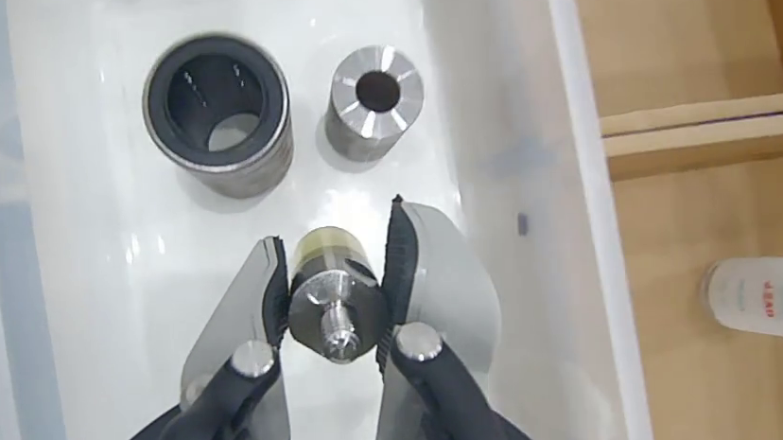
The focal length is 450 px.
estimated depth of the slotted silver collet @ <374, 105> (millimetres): 195
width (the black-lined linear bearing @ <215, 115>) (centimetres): 5.3
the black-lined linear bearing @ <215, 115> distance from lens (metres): 0.212
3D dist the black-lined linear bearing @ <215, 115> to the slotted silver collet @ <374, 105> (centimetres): 7.6
